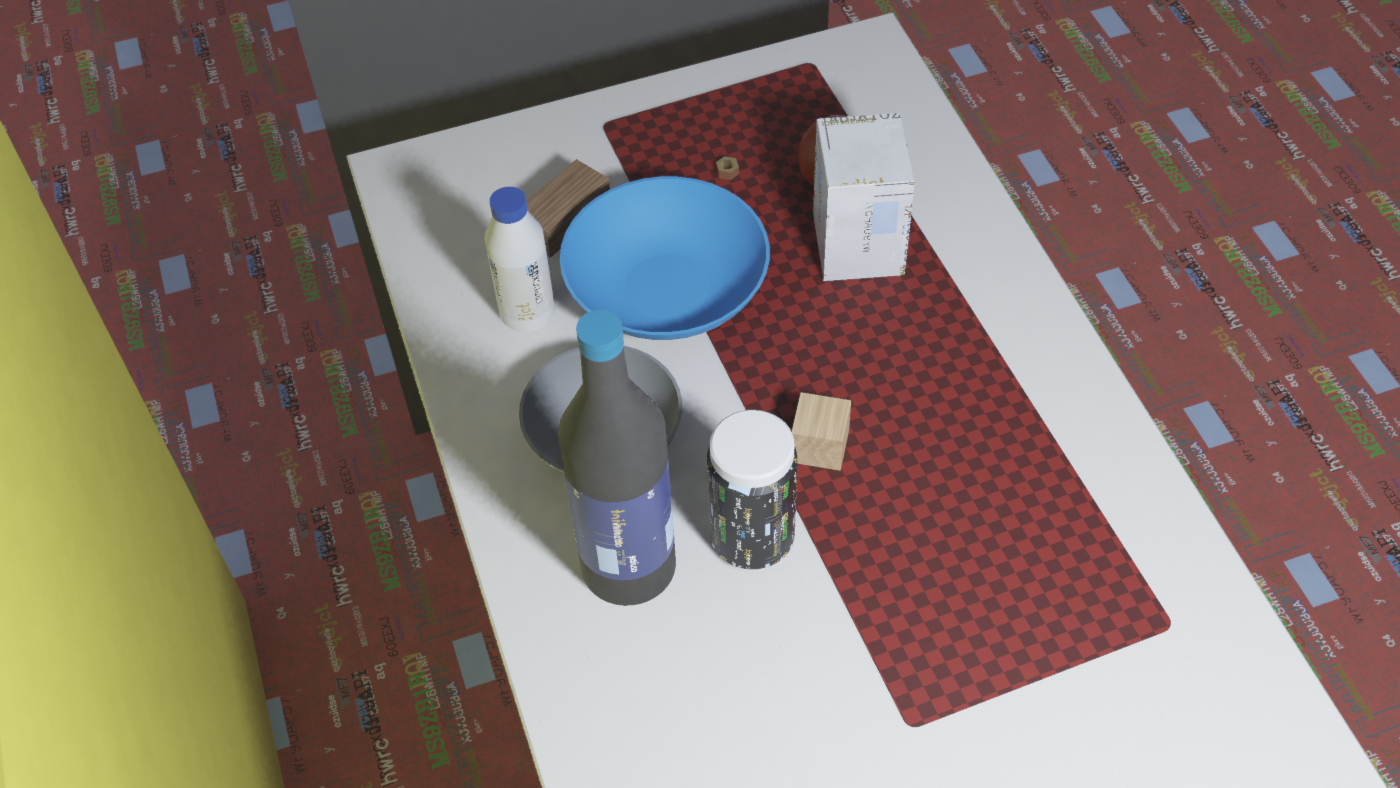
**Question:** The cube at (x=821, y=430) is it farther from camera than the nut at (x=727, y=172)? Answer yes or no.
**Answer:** no

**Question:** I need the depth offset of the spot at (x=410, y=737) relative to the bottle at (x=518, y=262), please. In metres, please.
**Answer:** By about 0.63 m.

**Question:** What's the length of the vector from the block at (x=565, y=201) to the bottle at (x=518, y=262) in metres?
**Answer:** ~0.14 m

